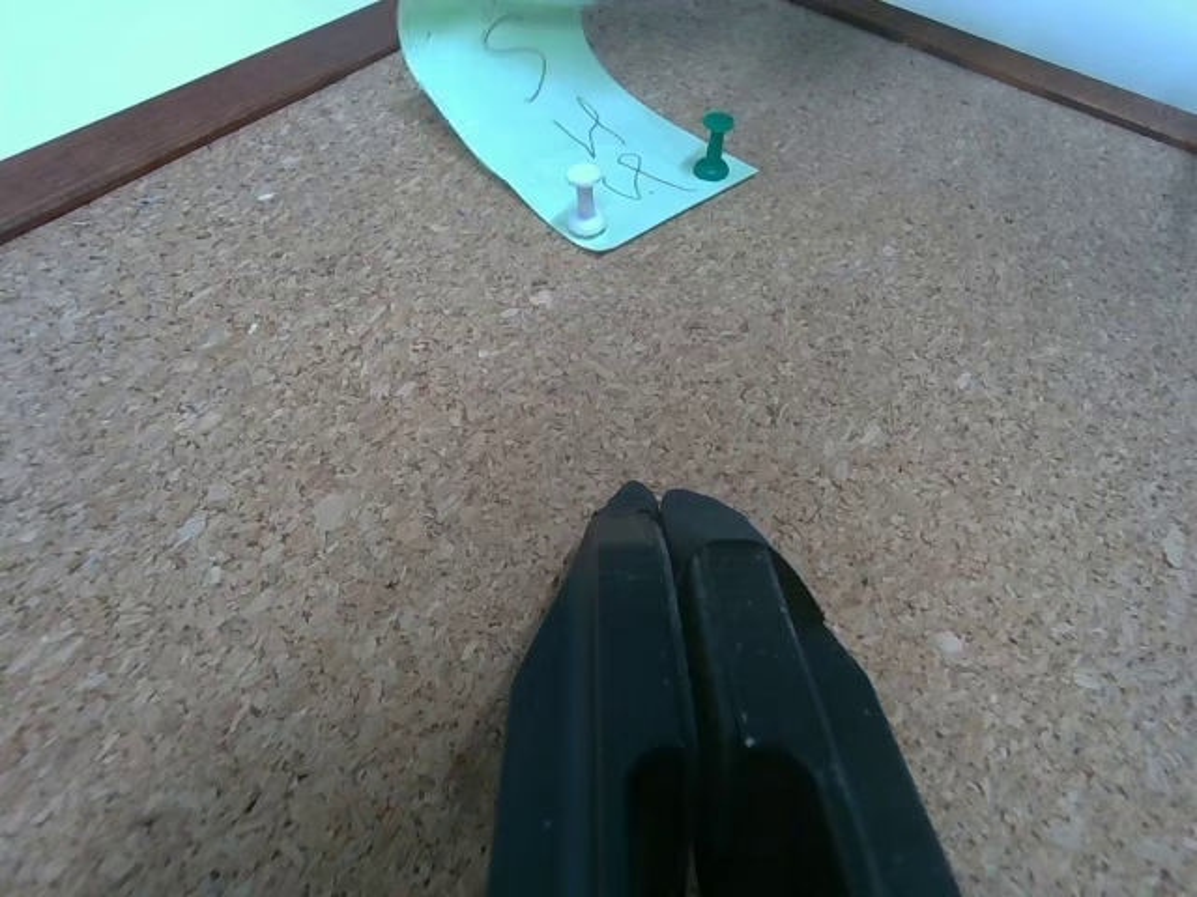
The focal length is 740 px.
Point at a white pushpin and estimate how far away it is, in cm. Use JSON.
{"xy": [586, 195], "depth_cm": 13.9}
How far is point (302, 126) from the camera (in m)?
0.155
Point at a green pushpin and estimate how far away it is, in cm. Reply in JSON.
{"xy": [715, 144], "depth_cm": 15.6}
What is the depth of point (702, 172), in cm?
15.8
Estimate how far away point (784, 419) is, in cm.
12.1
